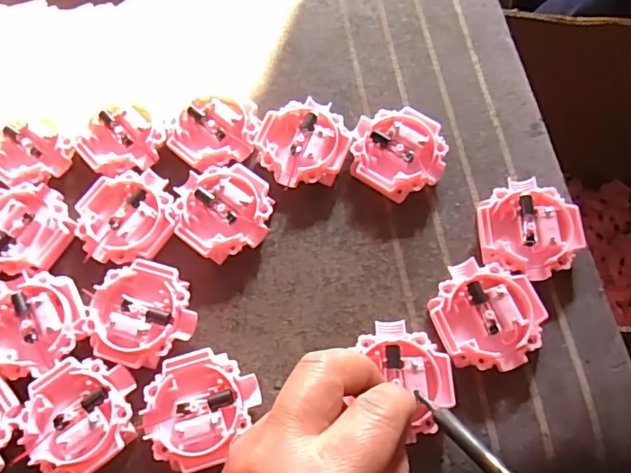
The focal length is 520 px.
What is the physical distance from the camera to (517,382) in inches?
10.01

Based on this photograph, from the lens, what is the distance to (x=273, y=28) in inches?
13.49

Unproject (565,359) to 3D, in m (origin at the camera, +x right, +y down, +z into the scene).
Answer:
(0.125, 0.062, 0.257)

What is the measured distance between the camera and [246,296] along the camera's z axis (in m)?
0.277

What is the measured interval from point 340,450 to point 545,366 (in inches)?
5.09

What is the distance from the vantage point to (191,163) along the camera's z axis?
295mm

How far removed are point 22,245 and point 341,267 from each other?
6.84 inches

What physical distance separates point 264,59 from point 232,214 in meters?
0.115

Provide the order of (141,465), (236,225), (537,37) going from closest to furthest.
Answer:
(141,465), (236,225), (537,37)

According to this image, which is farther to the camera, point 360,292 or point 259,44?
point 259,44

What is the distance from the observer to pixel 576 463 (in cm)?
24.7

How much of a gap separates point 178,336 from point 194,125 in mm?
123

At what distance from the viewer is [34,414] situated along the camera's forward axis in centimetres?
24.7

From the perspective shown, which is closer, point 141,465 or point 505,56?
point 141,465

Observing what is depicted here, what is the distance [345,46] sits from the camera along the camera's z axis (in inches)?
13.22

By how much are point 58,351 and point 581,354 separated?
26.1 centimetres

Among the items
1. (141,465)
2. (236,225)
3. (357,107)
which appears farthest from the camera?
(357,107)

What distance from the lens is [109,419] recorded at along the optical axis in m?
0.242

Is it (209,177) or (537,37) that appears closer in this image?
(209,177)

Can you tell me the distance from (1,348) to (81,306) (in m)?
0.044

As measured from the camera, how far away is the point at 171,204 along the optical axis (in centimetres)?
28.4

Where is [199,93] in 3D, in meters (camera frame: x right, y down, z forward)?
(-0.070, -0.087, 0.312)

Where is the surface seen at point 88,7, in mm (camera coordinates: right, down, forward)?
(-157, -159, 358)
